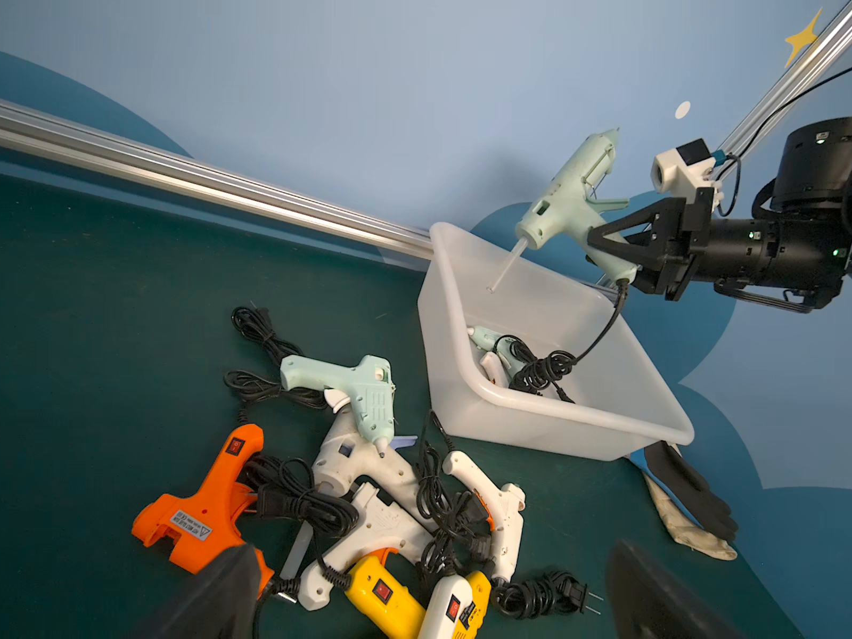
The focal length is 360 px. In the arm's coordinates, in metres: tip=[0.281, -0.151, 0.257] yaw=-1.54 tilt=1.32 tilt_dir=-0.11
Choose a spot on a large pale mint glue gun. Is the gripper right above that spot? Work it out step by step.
Large pale mint glue gun: pixel (360, 384)
Going straight down, the gripper lands: below the image
Gap right in the image ≈ 0.009 m
Gap up in the image ≈ 0.186 m
Image right, in the arm's axes = (cos(yaw), sin(yaw)) = (cos(-1.54), sin(-1.54)) = (0.031, -1.000)
Image up, in the arm's axes = (-sin(yaw), cos(yaw)) = (1.000, 0.031)
Move = gap right × image right + gap up × image up = 0.009 × (0.031, -1.000) + 0.186 × (1.000, 0.031) = (0.186, -0.003) m
New position = tip + move = (0.281, -0.151) + (0.186, -0.003) = (0.467, -0.154) m
Distance to move = √(0.186² + (-0.003)²) = 0.186 m
Lined up (within 0.02 m)? 0.186 ≥ 0.02, so no
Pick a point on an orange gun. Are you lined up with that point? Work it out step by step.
Orange gun: pixel (196, 520)
Going straight down, the gripper lands: below the image
Gap right in the image ≈ -0.080 m
Gap up in the image ≈ 0.066 m
Image right, in the arm's axes = (cos(yaw), sin(yaw)) = (cos(-1.54), sin(-1.54)) = (0.031, -1.000)
Image up, in the arm's axes = (-sin(yaw), cos(yaw)) = (1.000, 0.031)
Move = gap right × image right + gap up × image up = -0.080 × (0.031, -1.000) + 0.066 × (1.000, 0.031) = (0.064, 0.082) m
New position = tip + move = (0.281, -0.151) + (0.064, 0.082) = (0.345, -0.069) m
Distance to move = √(0.064² + 0.082²) = 0.104 m
Lined up (within 0.02 m)? 0.104 ≥ 0.02, so no
